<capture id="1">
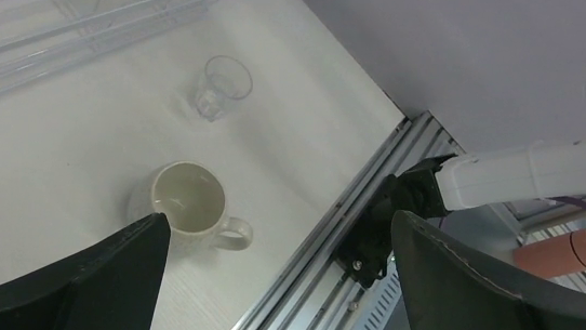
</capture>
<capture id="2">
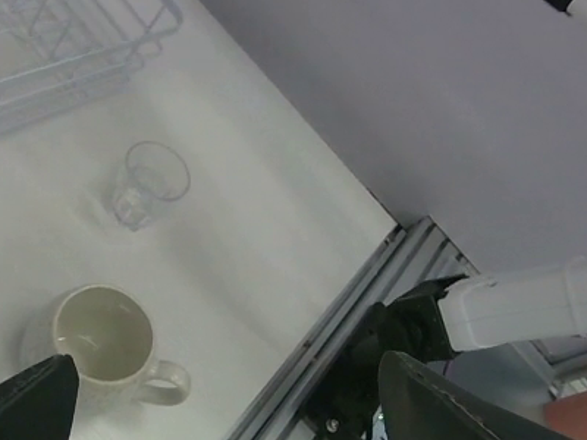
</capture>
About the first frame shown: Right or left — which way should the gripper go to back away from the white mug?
Right
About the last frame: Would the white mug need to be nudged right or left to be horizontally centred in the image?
Right
